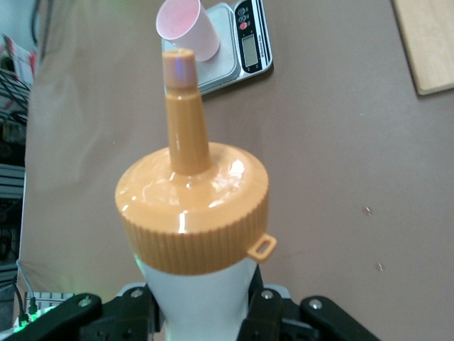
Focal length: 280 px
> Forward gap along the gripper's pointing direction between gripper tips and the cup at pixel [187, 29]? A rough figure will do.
266 mm
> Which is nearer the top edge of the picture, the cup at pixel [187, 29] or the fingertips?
the cup at pixel [187, 29]
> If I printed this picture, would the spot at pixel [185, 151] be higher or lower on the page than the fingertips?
higher
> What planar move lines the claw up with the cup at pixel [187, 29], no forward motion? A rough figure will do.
47 mm left, then 239 mm up
